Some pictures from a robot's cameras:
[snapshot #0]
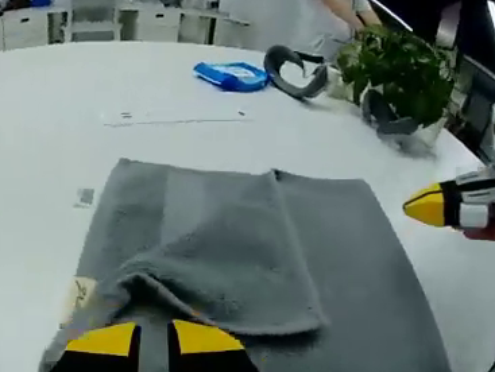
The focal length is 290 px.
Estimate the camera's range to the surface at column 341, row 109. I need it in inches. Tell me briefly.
Somewhere near 29.2 inches.

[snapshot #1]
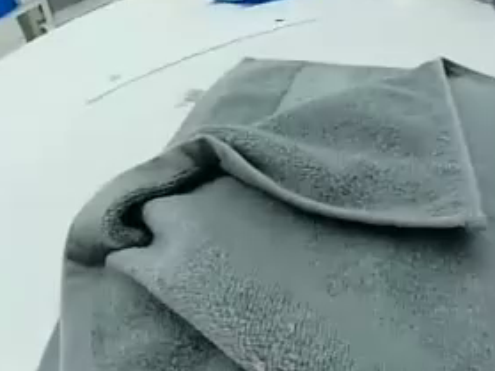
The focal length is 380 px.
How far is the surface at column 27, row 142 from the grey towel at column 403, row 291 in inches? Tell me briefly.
13.4 inches

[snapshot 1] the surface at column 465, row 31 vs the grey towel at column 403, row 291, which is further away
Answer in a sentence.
The farther one is the surface at column 465, row 31.

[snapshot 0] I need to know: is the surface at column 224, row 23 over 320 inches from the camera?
Nope.

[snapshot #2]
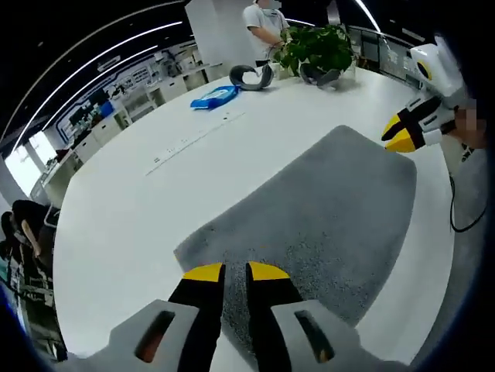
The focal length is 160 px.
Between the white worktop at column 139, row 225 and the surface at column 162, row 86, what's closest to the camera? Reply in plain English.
The white worktop at column 139, row 225, by the look of it.

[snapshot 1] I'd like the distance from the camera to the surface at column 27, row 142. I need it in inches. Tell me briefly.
About 12.5 inches from the camera.

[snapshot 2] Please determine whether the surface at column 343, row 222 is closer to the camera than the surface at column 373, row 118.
Yep.

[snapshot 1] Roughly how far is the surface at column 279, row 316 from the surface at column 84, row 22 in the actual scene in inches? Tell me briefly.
approx 32.4 inches

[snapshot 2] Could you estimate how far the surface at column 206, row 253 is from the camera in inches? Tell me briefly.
Depth: 6.7 inches.

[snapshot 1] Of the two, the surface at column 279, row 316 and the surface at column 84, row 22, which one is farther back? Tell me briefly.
the surface at column 84, row 22

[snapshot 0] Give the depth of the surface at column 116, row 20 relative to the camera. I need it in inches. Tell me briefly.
Depth: 81.4 inches.

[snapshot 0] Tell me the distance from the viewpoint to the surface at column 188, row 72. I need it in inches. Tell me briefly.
Somewhere near 24.7 inches.

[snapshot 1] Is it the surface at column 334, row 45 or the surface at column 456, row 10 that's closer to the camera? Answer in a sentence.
The closer one is the surface at column 334, row 45.

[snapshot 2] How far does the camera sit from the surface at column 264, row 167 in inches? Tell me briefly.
9.8 inches, roughly.

